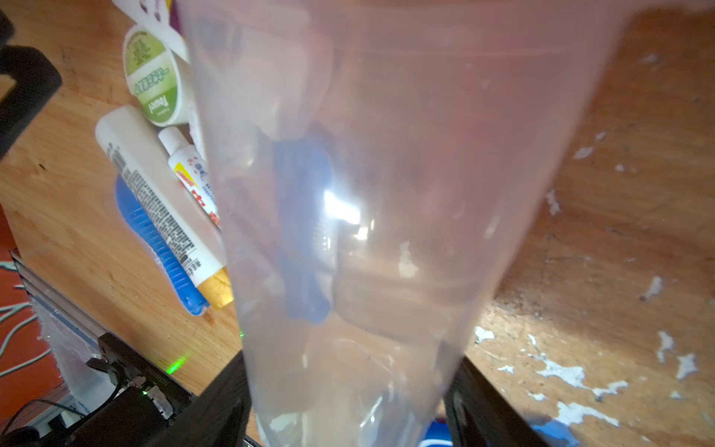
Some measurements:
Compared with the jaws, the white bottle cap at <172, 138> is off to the left.
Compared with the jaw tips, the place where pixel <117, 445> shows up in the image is lower.
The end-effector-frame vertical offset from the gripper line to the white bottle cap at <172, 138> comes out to 0.063 m up.
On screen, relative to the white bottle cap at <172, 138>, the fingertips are lower.
